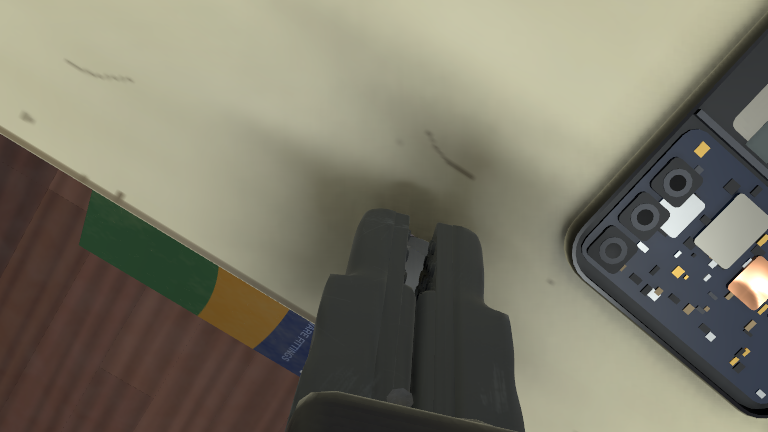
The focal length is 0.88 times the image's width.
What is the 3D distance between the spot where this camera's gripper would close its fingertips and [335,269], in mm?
27

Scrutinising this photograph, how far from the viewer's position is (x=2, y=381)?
1.005 m

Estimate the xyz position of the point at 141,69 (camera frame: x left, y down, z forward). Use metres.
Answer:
(0.060, -0.036, 0.167)

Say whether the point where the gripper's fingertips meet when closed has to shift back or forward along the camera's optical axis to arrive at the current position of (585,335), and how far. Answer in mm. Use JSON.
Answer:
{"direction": "forward", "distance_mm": 22}

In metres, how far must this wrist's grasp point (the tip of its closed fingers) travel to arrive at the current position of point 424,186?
0.024

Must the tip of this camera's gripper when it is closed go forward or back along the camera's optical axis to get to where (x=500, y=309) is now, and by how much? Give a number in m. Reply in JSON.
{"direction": "forward", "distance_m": 0.021}

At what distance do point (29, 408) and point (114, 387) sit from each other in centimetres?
13.7

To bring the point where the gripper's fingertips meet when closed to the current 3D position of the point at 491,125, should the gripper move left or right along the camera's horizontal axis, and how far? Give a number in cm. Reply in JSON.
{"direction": "right", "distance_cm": 2.1}

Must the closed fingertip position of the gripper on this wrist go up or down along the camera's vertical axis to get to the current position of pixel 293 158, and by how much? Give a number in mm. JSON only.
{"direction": "up", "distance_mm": 27}

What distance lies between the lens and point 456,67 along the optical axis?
6.48 inches

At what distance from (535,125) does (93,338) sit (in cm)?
96.0

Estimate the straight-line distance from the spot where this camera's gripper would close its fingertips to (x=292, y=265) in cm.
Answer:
3.6

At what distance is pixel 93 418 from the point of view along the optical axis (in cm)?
101.5

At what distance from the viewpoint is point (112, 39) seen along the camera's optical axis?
0.542ft

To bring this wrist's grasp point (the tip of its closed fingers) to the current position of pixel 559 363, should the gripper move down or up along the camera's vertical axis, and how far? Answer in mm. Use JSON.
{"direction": "down", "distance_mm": 27}

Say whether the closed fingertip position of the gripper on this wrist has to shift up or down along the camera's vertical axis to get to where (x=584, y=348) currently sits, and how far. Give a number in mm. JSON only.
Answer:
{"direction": "down", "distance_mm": 23}

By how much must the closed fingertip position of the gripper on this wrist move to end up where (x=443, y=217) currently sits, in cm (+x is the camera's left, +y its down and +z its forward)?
(-0.9, -1.2, 1.5)

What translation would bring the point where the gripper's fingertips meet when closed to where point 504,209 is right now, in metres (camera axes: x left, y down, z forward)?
(-0.025, -0.014, 0.014)

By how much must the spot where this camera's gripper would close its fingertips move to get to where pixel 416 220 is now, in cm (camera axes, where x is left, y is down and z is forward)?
(-0.2, -1.1, 1.6)

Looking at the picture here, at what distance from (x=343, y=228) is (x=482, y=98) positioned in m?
0.048
